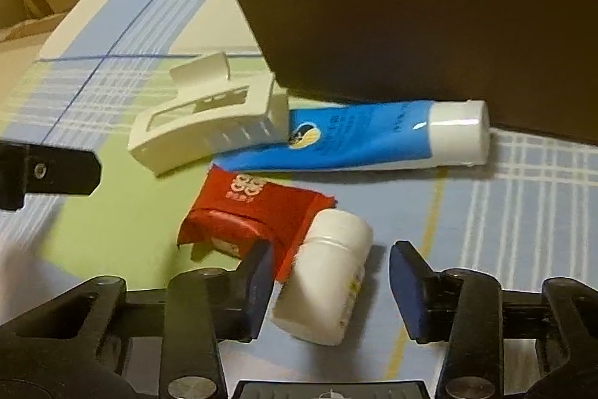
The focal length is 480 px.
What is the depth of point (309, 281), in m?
0.136
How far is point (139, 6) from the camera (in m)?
0.407
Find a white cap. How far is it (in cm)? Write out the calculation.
Position in the image: (460, 127)
Endpoints: (459, 102), (459, 165)
Span in the image = 165 - 102 = 63 px
Real span ≈ 2.6 cm
Distance from the camera = focal length × real span / span in the image = 480 × 2.6 / 63 = 19.8 cm
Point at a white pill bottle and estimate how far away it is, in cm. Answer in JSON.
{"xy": [316, 302], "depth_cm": 13.3}
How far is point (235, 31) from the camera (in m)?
0.328
